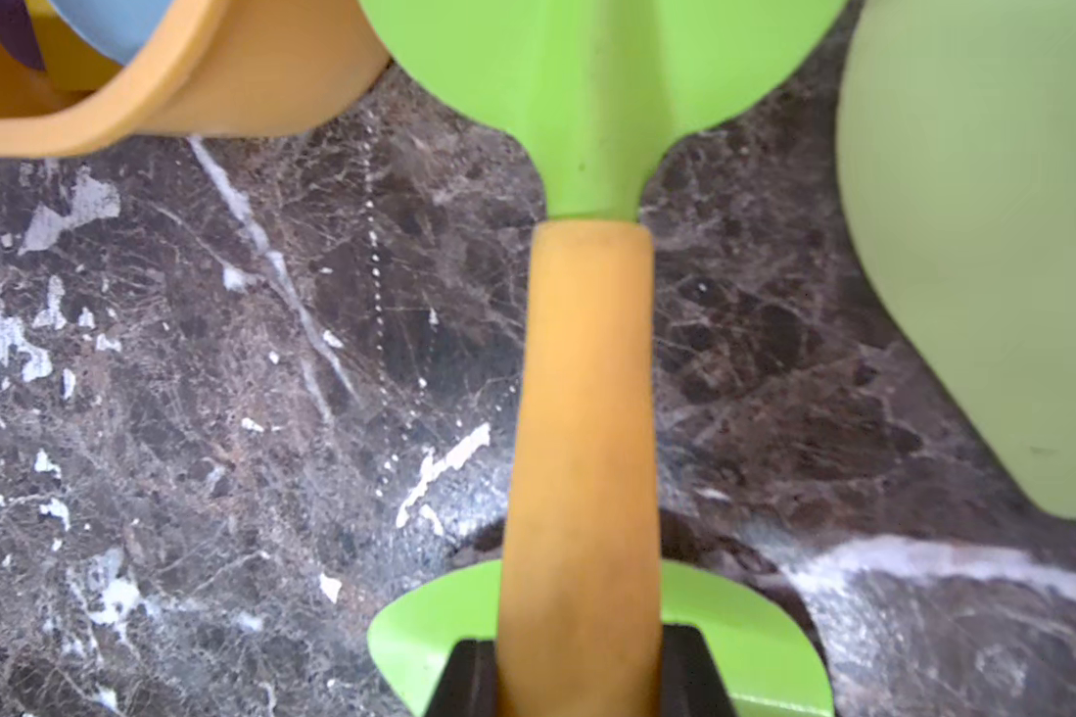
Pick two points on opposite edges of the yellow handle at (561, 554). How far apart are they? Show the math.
Real size: about 1.8 cm
Edge pixels: (504, 553), (659, 556)
Size in pixels = sqrt((659 - 504)^2 + (556 - 553)^2) = 155 px
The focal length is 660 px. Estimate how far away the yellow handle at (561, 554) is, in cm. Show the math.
Depth = focal length * real size / size in pixels = 660 * 1.8 / 155 = 7.7 cm
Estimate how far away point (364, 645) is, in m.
0.179
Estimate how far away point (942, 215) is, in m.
0.116
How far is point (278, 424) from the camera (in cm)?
18.3
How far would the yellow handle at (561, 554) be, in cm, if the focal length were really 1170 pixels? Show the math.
Depth = focal length * real size / size in pixels = 1170 * 1.8 / 155 = 13.6 cm
